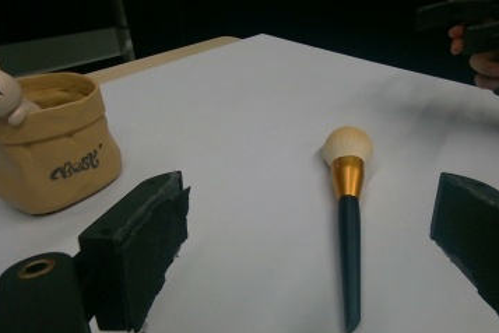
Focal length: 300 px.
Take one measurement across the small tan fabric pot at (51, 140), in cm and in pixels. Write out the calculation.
Actual span ≈ 10.2 cm
Edge pixels: (37, 76), (63, 208)
Span in pixels = √((63 - 37)² + (208 - 76)²) = 135 px
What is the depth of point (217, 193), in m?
0.256
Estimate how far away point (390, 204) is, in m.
0.264
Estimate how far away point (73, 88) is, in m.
0.239
